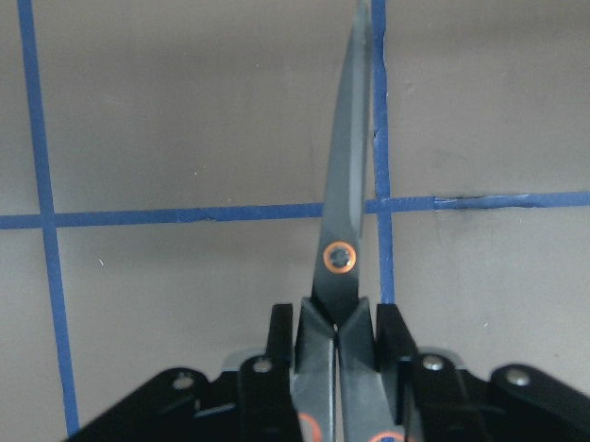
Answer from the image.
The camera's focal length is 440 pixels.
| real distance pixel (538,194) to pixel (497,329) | 10.3 cm |
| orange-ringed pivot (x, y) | (339,258) |
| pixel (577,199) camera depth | 31.3 cm |
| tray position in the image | No tray in view |
